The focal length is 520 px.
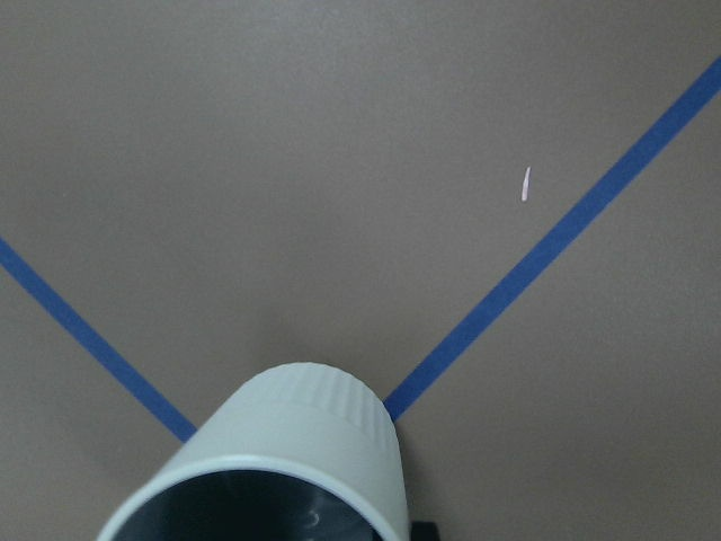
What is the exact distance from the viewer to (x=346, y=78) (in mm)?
227

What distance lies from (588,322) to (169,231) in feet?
0.618

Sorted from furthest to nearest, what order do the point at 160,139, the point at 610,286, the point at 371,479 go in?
1. the point at 160,139
2. the point at 610,286
3. the point at 371,479

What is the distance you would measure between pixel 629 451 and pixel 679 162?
0.121 meters

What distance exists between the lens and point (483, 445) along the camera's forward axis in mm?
224

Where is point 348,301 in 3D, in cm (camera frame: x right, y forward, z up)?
(-0.6, 23.0, -1.4)

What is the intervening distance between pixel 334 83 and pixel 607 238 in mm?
134

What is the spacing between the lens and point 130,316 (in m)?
0.242

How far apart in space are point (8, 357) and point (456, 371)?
0.696ft

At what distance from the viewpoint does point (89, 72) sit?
241 mm

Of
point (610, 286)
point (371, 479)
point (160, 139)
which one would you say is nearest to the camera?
point (371, 479)

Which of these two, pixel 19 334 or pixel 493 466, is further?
pixel 19 334

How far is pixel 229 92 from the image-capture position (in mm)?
233

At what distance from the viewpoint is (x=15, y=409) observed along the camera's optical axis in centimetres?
25.0

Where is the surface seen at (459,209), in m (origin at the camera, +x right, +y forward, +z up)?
(0.042, 0.223, 0.026)

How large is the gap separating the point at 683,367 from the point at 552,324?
0.055m

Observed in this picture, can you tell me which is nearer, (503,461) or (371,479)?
(371,479)

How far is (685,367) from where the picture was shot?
0.702 feet

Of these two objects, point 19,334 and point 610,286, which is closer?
point 610,286

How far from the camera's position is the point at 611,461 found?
21.8cm

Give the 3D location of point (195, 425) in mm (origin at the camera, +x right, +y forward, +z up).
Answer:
(-77, 241, -72)

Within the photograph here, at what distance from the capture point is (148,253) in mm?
240

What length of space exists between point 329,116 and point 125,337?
0.455 feet
